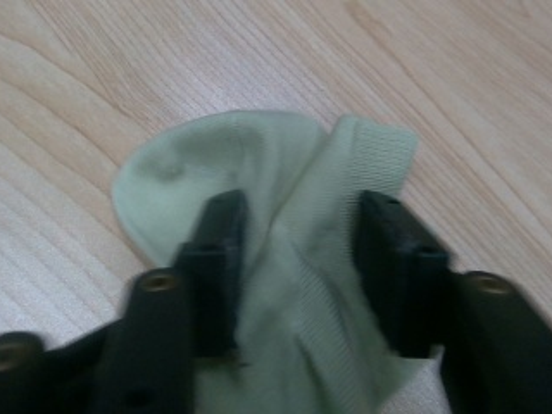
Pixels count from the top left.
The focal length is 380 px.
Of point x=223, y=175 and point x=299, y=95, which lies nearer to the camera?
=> point x=223, y=175
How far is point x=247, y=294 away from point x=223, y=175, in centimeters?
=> 3.0
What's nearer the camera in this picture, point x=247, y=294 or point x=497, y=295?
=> point x=497, y=295
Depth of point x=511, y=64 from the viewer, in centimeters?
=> 14.8
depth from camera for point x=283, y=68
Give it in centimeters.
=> 13.1
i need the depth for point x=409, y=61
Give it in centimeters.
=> 14.1
